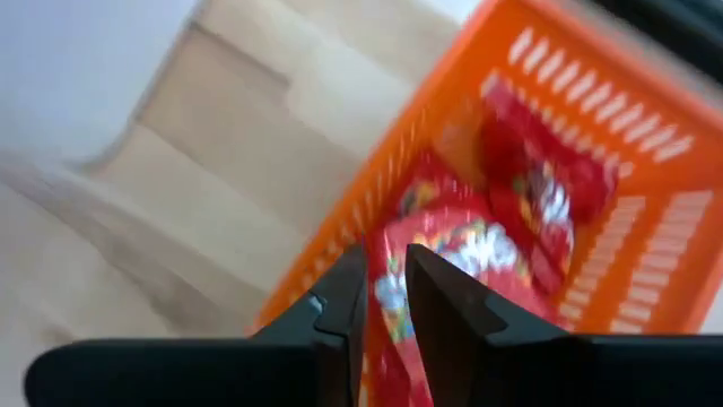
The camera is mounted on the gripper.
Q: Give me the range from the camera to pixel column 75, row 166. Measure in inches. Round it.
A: 7 inches
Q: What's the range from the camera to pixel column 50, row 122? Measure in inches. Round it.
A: 6 inches
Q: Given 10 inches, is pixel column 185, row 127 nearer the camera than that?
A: Yes
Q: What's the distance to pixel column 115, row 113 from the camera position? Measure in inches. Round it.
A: 6 inches
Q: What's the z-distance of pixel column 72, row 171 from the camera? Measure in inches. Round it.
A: 7 inches
